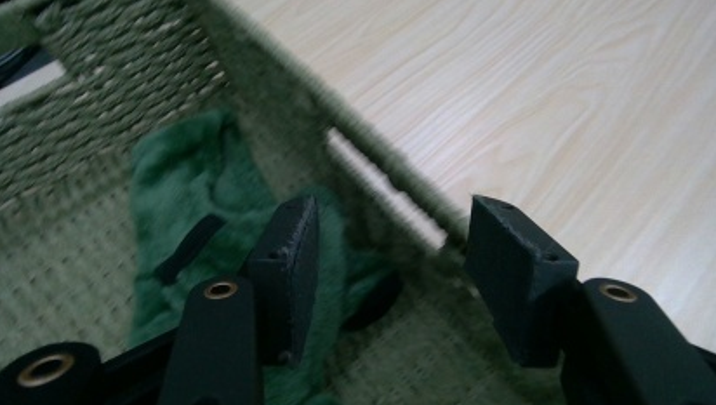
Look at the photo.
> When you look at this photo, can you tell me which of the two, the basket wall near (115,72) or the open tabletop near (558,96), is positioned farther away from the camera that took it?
open tabletop
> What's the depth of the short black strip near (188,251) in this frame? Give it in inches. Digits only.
7.5
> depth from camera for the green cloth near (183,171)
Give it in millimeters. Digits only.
250
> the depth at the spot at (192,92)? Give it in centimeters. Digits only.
29.6
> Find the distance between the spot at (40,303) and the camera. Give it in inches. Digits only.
9.4
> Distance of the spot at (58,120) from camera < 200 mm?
no
